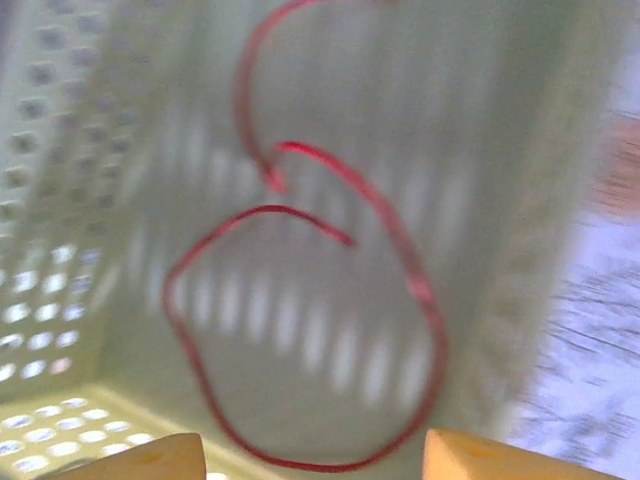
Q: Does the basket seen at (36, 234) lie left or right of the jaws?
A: left
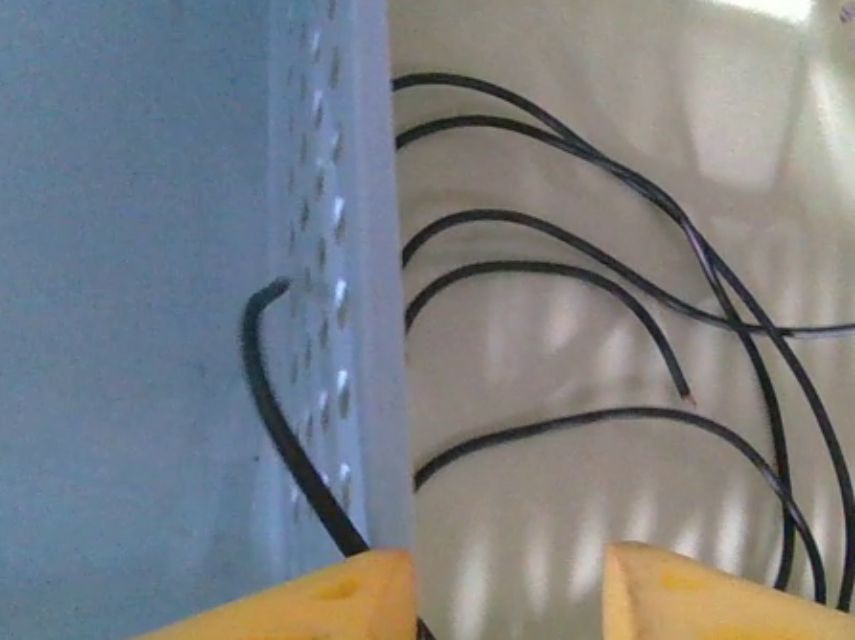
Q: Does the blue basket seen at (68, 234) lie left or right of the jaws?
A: left
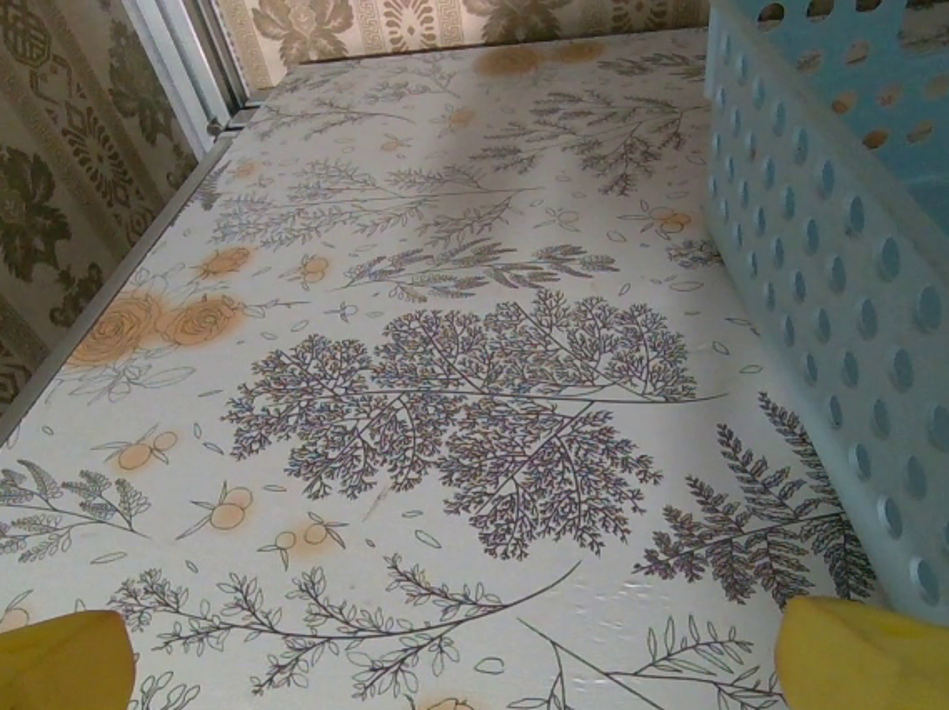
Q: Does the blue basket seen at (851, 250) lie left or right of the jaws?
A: right
